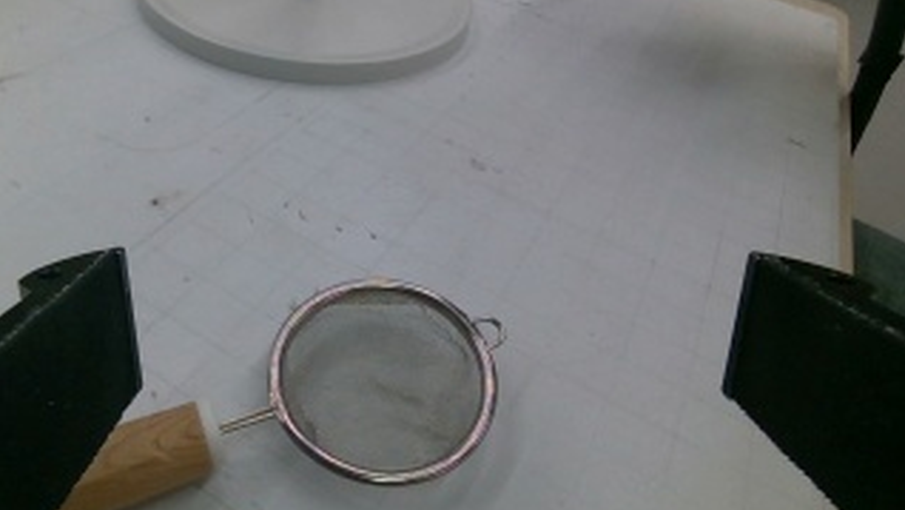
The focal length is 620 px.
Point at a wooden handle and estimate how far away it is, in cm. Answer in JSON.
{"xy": [155, 457], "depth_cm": 16.3}
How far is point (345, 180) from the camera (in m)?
0.278
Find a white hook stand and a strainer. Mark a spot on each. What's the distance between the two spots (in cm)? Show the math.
White hook stand: at (360, 21), depth ≈ 36.8 cm
Strainer: at (379, 360), depth ≈ 21.2 cm
Offset across the image ≈ 17.2 cm
Depth offset = 36.8 - 21.2 = 15.6 cm
Distance = √(offset across the image² + depth offset²) = √(17.2² + 15.6²) = 23.2 cm
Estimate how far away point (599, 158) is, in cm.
31.8
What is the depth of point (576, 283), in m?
0.251
